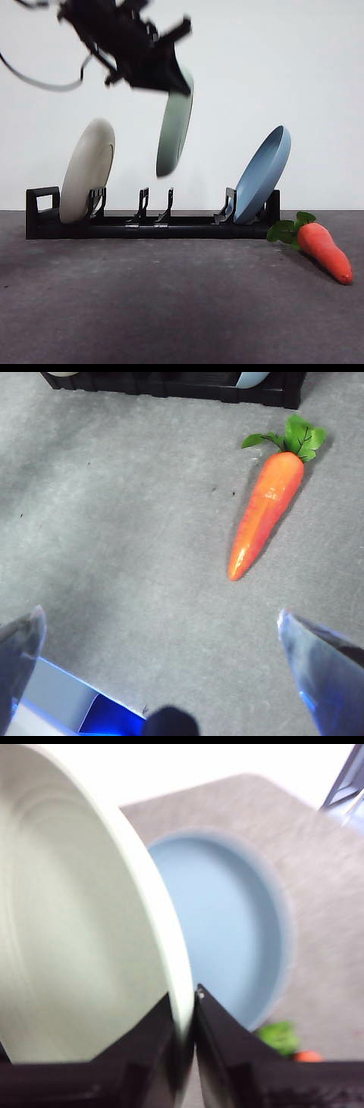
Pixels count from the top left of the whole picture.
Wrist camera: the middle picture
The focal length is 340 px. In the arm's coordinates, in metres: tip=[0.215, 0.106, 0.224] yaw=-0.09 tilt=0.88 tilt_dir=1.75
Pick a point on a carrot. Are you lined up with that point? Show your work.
Carrot: pixel (266, 511)
Spot straight below the gripper: (230, 681)
Offset right in the picture ≈ 0.050 m
Offset up in the picture ≈ 0.153 m
Picture right, in the arm's axes = (cos(yaw), sin(yaw)) = (cos(-0.09), sin(-0.09)) = (0.996, -0.090)
Picture up, in the arm's axes = (-sin(yaw), cos(yaw)) = (0.090, 0.996)
Move = offset right × picture right + offset up × picture up = 0.050 × (0.996, -0.090) + 0.153 × (0.090, 0.996) = (0.064, 0.148) m
New position = tip + move = (0.215, 0.106) + (0.064, 0.148) = (0.279, 0.254) m
Length of the move = √(0.064² + 0.148²) = 0.161 m
Lined up (within 0.02 m)? 0.161 ≥ 0.02, so no
